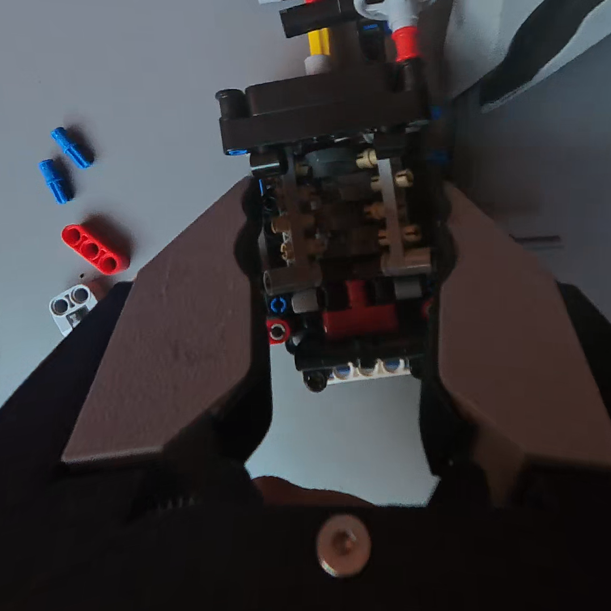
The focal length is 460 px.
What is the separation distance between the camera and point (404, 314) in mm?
141

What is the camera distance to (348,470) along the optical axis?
17.8 centimetres

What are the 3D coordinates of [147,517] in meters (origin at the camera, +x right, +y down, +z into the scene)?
(-0.019, 0.026, 0.065)

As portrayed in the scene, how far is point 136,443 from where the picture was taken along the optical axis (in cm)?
7.1

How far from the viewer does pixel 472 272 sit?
0.300 ft

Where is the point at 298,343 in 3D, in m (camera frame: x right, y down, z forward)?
(-0.001, 0.010, 0.144)

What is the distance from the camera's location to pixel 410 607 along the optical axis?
5.0cm

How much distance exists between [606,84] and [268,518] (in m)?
0.174

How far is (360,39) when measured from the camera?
0.409ft

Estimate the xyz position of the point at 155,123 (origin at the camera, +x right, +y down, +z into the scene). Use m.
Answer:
(-0.054, -0.067, 0.162)

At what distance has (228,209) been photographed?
11.4cm

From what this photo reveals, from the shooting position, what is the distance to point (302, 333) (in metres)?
0.147

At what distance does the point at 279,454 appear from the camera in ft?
0.590
